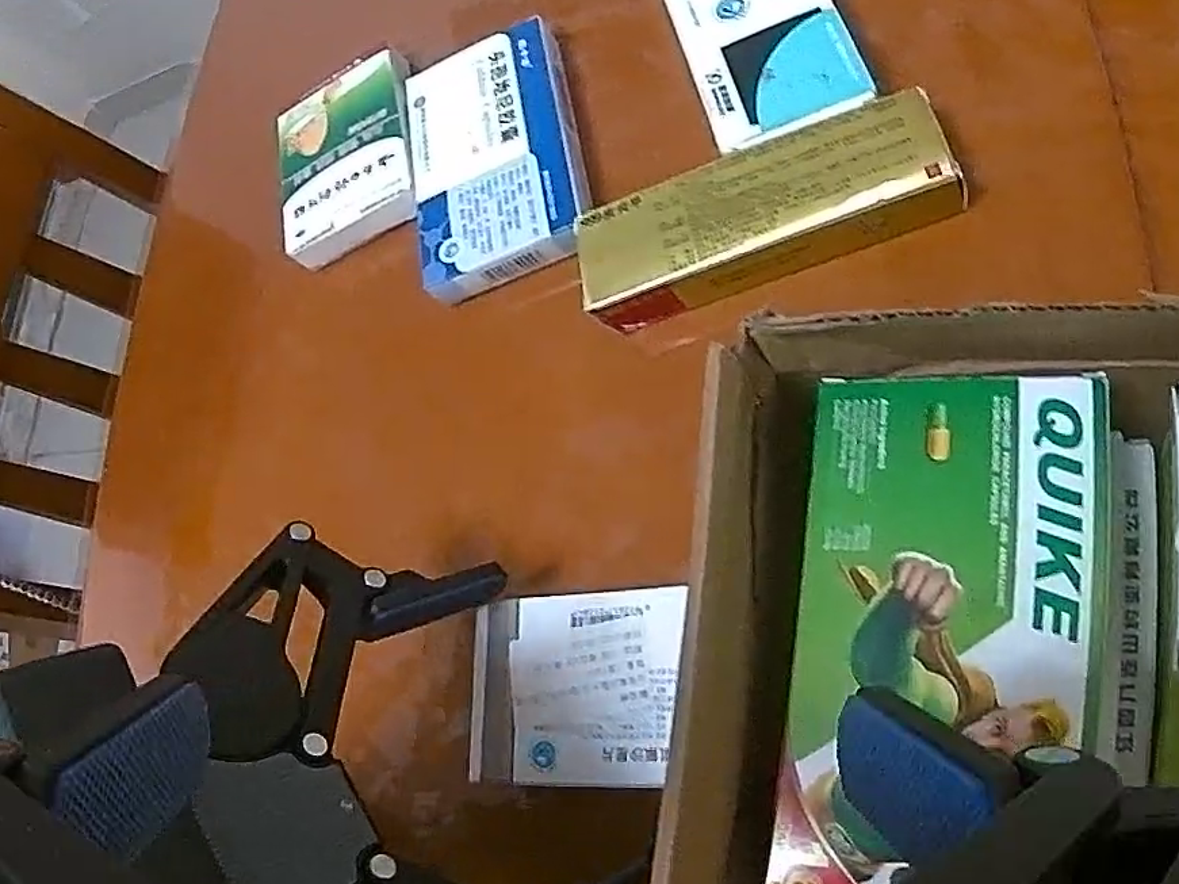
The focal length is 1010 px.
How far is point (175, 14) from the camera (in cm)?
156.2
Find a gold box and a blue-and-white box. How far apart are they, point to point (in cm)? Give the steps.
Gold box: pixel (834, 186), depth ≈ 30.8 cm
Blue-and-white box: pixel (496, 161), depth ≈ 38.5 cm
Offset in the image plane ≈ 11.7 cm
Depth offset = 38.5 − 30.8 = 7.7 cm
Distance = √(offset in the image plane² + depth offset²) = √(11.7² + 7.7²) = 14.0 cm
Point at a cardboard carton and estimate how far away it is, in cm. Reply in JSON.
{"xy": [1172, 344], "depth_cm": 18.9}
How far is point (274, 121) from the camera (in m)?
0.49
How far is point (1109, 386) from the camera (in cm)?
20.5
